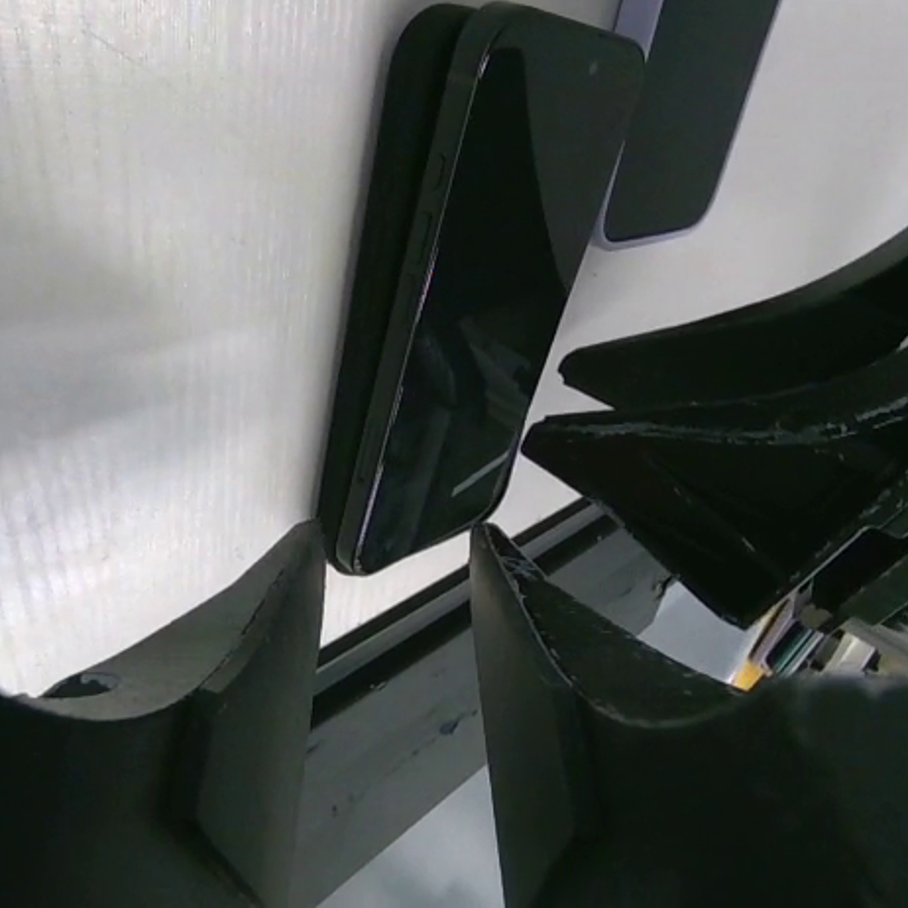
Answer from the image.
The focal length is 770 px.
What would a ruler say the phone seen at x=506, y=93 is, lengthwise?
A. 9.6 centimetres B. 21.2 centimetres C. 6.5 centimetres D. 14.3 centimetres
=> D
